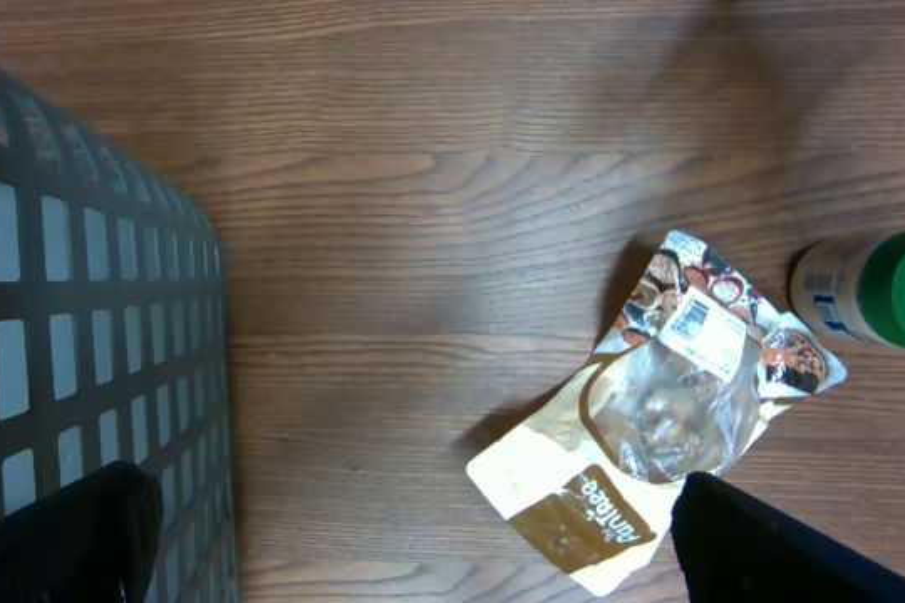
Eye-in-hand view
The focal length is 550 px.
Question: If I tell someone standing where the camera is to look right of the white label @ x=704, y=332 to find the bottle @ x=868, y=277, is that correct advice? Return JSON.
Answer: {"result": "yes"}

Question: Should the operator aim the camera further right or left to push the white label @ x=704, y=332 out of the frame sooner? Return JSON.
Answer: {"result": "left"}

Question: If the gripper needs to reach the bottle @ x=868, y=277, does it go left or right from the camera's viewpoint? Return JSON.
Answer: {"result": "right"}

